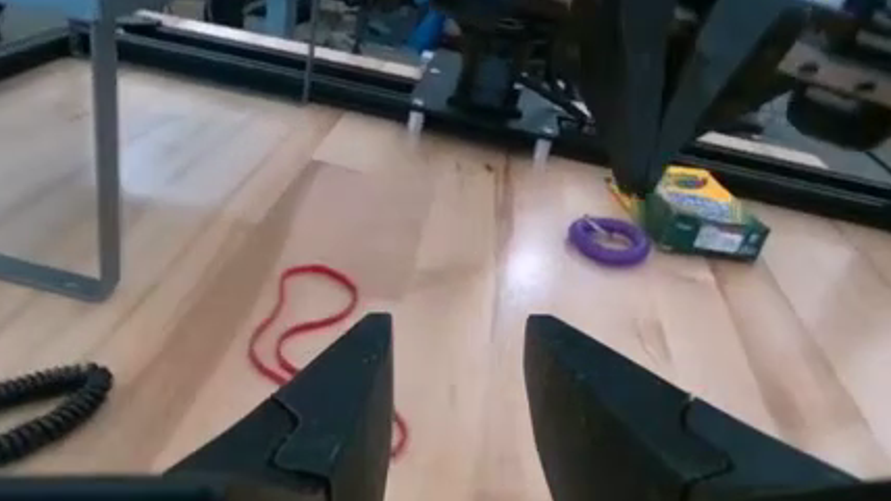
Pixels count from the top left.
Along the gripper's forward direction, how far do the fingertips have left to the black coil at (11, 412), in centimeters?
about 10.3 centimeters
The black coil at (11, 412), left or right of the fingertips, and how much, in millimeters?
148 millimeters left
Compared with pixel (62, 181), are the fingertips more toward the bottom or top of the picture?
bottom
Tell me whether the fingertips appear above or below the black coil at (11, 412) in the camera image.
above
